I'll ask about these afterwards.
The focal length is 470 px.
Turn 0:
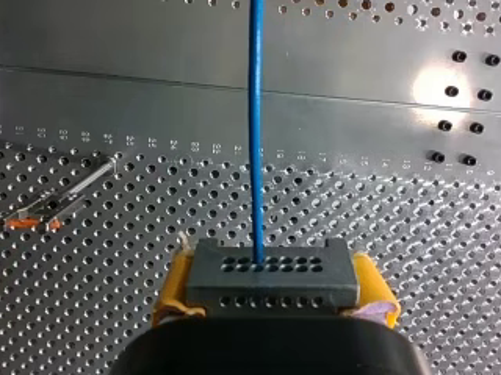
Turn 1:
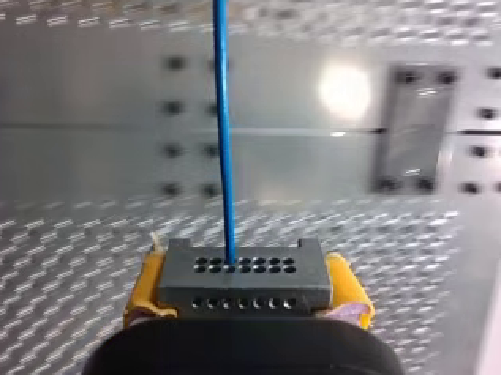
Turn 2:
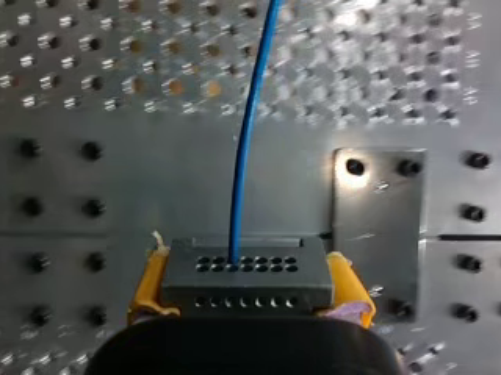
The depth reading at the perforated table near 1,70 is 23.4cm.
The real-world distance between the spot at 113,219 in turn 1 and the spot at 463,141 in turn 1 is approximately 27.9cm.
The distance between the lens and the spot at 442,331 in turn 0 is 49.2cm.
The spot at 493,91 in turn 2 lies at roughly 26.7cm from the camera.
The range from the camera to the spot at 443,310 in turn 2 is 27.7cm.
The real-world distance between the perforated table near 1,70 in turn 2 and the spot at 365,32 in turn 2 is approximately 18.8cm.
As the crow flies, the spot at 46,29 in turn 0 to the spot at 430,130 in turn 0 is 35.2cm.
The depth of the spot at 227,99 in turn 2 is 25.0cm.
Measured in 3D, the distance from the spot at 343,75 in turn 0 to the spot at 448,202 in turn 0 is 16.0cm.
